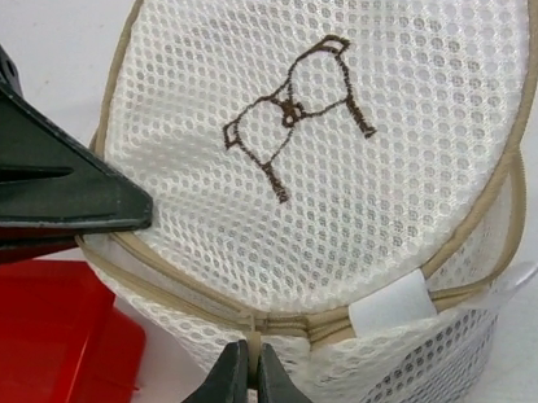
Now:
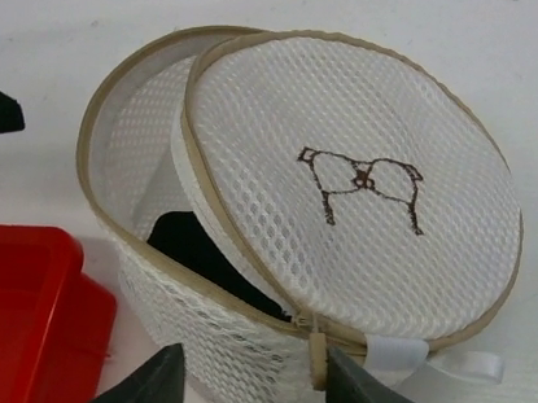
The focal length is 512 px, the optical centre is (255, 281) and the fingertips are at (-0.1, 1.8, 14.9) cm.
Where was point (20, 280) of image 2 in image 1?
[51, 313]
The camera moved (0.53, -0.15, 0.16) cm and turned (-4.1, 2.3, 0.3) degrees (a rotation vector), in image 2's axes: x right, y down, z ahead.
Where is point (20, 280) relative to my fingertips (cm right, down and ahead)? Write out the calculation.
Match in image 1: (51, 313)
Lens distortion: small
Corrected for the turn = (51, 313) rotated by (4.1, -2.3, -0.3) degrees = (27, 278)
Shift in x = 27 − 20 = 7 px, too small to triangulate
Depth by eye ≈ 34.5 cm
Right of the camera ≈ -16.0 cm
Down from the camera ≈ -0.1 cm
Offset = (right, down, depth) − fingertips = (-16.0, -0.1, 34.5) − (-0.1, 1.8, 14.9) = (-15.9, -1.9, 19.6) cm
If I closed now, would that point be between the fingertips? no
